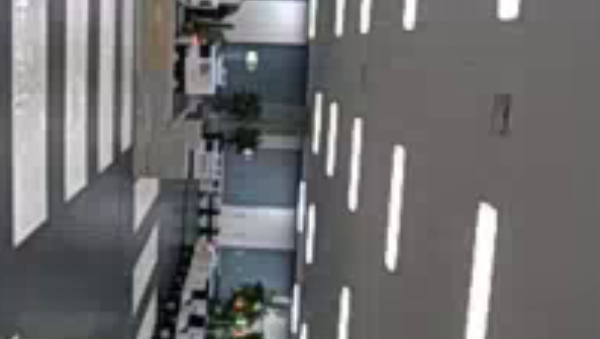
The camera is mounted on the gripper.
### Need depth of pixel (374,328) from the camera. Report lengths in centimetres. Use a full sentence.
From where the picture was taken, pixel (374,328) is about 740.2 cm away.

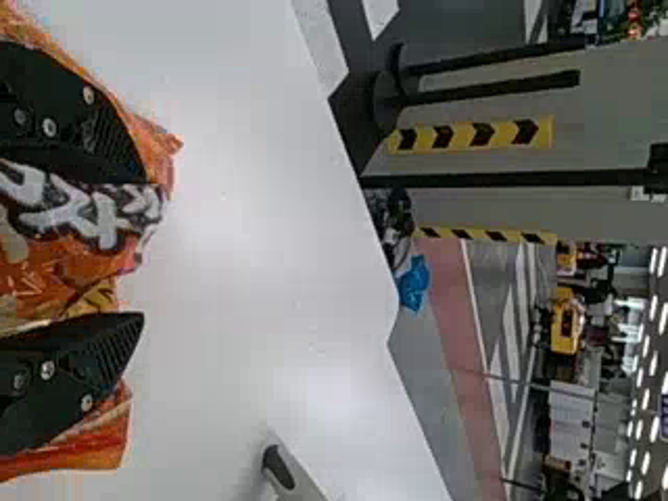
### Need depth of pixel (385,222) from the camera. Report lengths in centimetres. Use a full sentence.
From where the picture was taken, pixel (385,222) is about 245.5 cm away.

